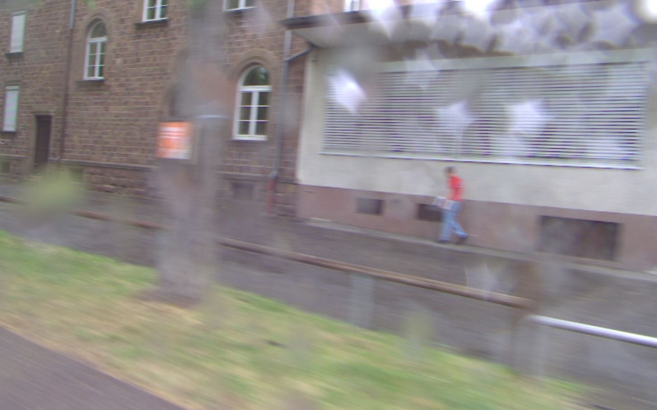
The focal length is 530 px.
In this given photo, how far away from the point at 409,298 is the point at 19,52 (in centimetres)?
2208

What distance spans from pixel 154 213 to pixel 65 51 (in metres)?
11.3

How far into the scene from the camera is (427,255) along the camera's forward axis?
10372 millimetres

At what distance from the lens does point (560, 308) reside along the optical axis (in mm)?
7114

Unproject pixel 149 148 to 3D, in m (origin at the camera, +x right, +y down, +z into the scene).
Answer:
(-6.12, -1.86, 17.95)

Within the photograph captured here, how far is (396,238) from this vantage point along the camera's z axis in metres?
12.5

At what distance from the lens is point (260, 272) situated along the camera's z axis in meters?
7.39

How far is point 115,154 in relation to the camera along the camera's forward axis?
18.8 m

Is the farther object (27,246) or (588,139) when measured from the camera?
(588,139)

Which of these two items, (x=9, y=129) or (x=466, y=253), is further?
(x=9, y=129)

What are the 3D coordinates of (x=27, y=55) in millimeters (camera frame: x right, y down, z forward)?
(-12661, -6082, 21903)

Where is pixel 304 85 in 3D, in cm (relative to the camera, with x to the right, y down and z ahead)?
(-70, -325, 1489)

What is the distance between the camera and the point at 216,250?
4682 millimetres

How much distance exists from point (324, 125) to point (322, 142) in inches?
18.0

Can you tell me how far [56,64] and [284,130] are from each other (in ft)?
38.3

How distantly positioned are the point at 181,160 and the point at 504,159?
9.39m

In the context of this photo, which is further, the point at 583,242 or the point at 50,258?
the point at 583,242

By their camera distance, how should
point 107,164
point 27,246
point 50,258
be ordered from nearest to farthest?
point 50,258 < point 27,246 < point 107,164

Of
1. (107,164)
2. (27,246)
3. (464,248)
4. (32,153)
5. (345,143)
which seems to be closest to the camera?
(27,246)

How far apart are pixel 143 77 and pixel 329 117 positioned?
7806mm

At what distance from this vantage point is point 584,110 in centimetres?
1134

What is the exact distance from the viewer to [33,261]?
6205mm

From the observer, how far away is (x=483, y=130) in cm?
1239
